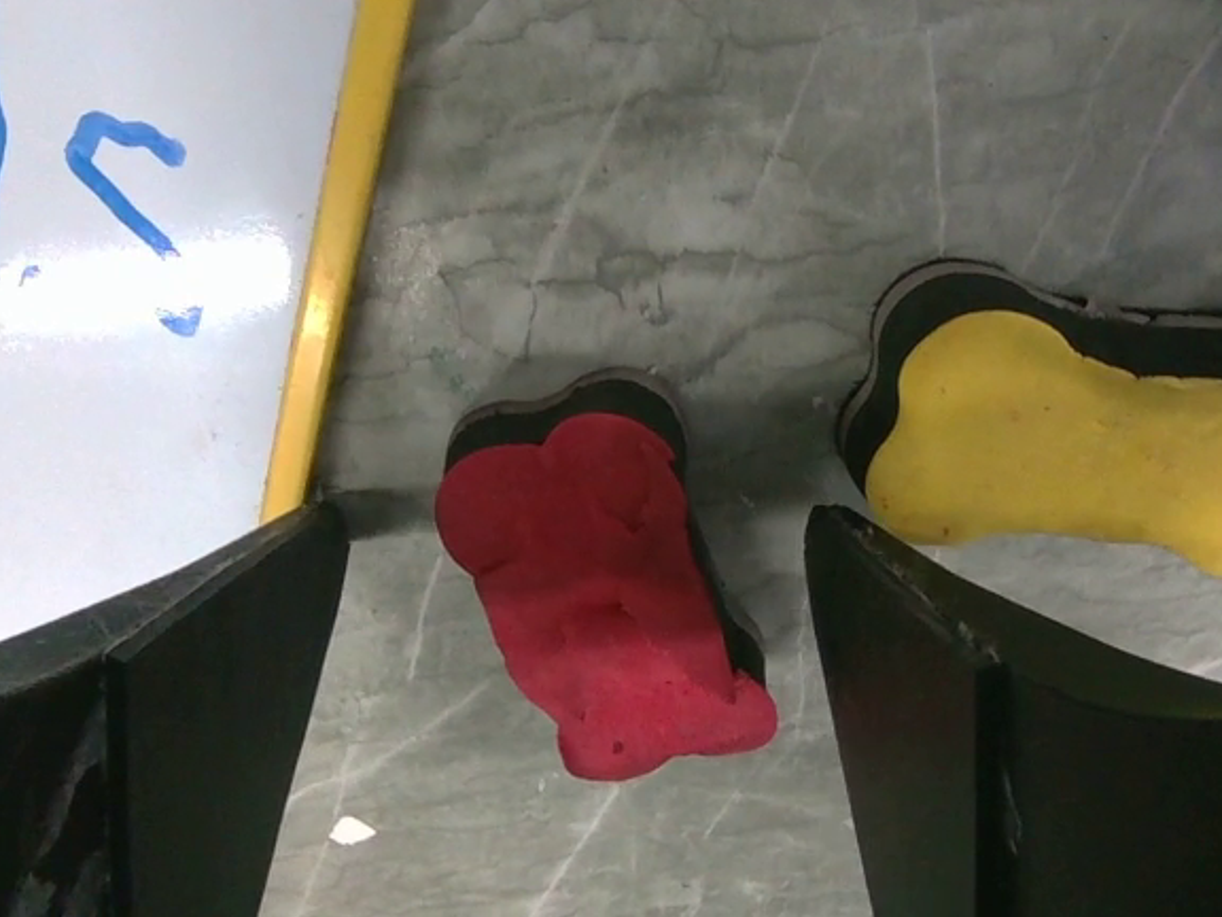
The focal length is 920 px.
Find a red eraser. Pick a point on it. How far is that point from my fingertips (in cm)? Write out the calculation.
Where the fingertips would meet: pixel (575, 525), depth: about 14.9 cm
Red eraser: pixel (607, 584), depth: about 13.1 cm
Forward = object depth - fingertip depth = 13.1 - 14.9 = -1.8 cm
Right of the fingertips: about 0.5 cm
Down from the fingertips: about 0.6 cm
Distance = sqrt(forward^2 + right^2 + down^2) = sqrt((-1.8)^2 + 0.5^2 + 0.6^2) = 2.0 cm
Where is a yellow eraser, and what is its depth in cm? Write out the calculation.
Pixel: (1119, 438)
Edge pixels: (1102, 541), (1136, 307)
Span in the image = sqrt((1136 - 1102)^2 + (541 - 307)^2) = 236 px
True span: about 3.4 cm
Depth = focal length * true span / span in the image = 920 * 3.4 / 236 = 13.3 cm
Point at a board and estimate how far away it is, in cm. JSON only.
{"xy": [15, 438], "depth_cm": 13.8}
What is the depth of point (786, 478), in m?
0.150
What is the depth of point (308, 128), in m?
0.116
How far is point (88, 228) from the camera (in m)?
0.122
